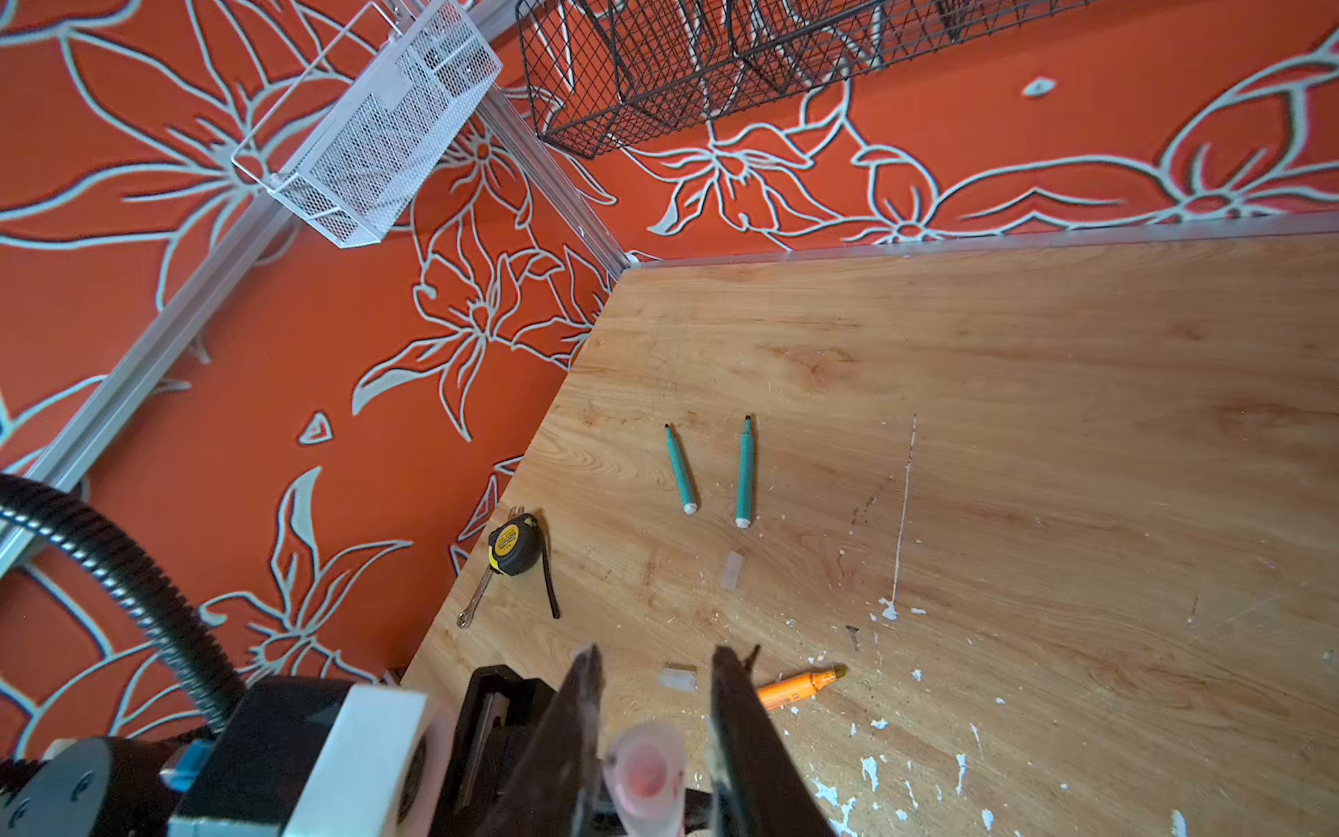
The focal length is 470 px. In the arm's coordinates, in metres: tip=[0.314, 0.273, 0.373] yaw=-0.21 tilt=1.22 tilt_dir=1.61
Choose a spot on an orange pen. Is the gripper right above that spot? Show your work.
Orange pen: at (802, 687)
Going straight down, the gripper lands at: (935, 764)
Error right in the image ≈ -0.080 m
Error up in the image ≈ 0.050 m
Image right, in the arm's axes = (cos(yaw), sin(yaw)) = (cos(-0.21), sin(-0.21)) = (0.978, -0.208)
Image up, in the arm's axes = (-sin(yaw), cos(yaw)) = (0.208, 0.978)
Move = error right × image right + error up × image up = -0.080 × (0.978, -0.208) + 0.050 × (0.208, 0.978) = (-0.068, 0.066) m
New position = tip + move = (0.314, 0.273) + (-0.068, 0.066) = (0.246, 0.339) m
Length of the move = √((-0.068)² + 0.066²) = 0.095 m
Lined up (within 0.02 m)? 0.095 ≥ 0.02, so no
